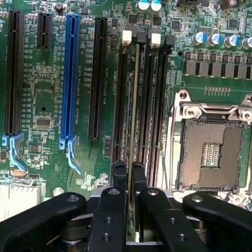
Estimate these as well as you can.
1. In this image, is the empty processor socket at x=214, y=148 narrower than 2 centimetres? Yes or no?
No
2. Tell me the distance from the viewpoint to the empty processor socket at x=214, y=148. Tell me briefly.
Measured from the camera, the empty processor socket at x=214, y=148 is 20.5 centimetres away.
